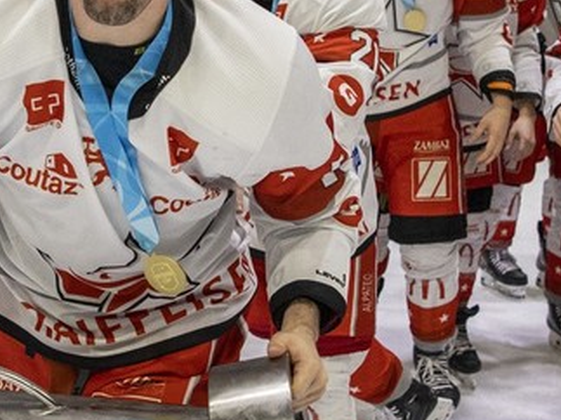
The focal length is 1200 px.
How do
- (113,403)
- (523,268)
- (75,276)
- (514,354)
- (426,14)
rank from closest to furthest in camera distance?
(113,403) < (75,276) < (426,14) < (514,354) < (523,268)

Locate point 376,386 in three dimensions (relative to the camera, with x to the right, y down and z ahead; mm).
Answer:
(255, 470, 3201)

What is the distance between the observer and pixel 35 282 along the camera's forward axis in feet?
6.54

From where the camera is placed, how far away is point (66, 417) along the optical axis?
1.56 m

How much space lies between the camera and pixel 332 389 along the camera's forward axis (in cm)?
273

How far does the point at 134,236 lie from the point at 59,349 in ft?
0.90

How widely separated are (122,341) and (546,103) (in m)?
1.98

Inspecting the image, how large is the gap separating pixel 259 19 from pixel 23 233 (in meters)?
0.50

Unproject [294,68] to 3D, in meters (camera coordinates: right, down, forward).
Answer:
(0.02, -0.21, 1.83)

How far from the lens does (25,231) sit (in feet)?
6.27

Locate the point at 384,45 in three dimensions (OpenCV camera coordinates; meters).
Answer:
(0.31, -0.49, 3.58)

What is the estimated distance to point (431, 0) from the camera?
365 cm

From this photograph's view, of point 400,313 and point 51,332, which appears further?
point 400,313

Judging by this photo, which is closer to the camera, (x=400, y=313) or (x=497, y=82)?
(x=497, y=82)

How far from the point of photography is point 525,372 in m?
4.22

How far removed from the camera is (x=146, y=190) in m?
1.86

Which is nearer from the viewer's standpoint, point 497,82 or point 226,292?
point 226,292

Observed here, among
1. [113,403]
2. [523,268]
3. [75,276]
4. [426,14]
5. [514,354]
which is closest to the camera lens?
[113,403]

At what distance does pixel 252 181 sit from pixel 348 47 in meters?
0.87

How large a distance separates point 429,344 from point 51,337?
2.04 meters

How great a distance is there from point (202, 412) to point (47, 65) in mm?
573

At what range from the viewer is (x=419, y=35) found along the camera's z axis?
11.9 feet

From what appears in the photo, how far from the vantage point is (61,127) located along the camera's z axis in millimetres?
1780
